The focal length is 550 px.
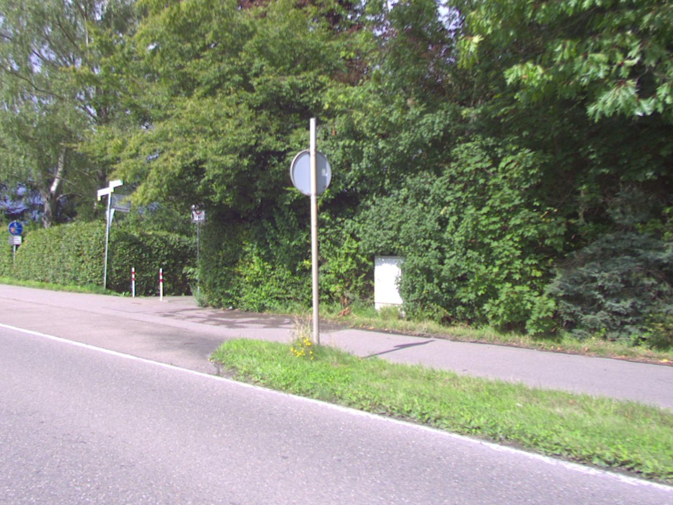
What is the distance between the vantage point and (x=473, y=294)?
10118mm

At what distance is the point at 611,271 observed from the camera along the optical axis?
914 cm

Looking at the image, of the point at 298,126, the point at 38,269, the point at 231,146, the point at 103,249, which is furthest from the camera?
the point at 38,269

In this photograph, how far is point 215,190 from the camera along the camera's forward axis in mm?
12108

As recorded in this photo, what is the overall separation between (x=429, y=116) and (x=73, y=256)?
13884mm

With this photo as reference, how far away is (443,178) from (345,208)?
262 centimetres

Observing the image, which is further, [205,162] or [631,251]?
[205,162]

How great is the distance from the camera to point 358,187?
12245mm

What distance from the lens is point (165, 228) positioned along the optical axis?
21523 millimetres

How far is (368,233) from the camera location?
38.4ft

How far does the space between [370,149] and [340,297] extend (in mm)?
3239

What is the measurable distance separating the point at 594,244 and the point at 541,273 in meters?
1.41

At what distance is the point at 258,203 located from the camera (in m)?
11.6

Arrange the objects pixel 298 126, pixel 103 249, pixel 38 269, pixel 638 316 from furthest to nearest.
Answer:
pixel 38 269, pixel 103 249, pixel 298 126, pixel 638 316

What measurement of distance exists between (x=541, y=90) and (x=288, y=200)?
17.9 feet

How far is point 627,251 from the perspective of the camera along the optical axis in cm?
936

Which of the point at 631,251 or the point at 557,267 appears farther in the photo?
the point at 557,267

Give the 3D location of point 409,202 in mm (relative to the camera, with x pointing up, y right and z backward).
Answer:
(948, 1384, -10838)

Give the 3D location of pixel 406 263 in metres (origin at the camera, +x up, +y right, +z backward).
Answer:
(-0.21, 1.38, -11.34)

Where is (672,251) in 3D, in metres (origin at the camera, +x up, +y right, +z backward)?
(0.02, 4.85, -8.63)

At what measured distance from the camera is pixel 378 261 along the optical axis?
1263 cm

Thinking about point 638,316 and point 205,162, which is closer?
point 638,316

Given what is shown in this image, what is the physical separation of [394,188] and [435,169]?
5.28 ft
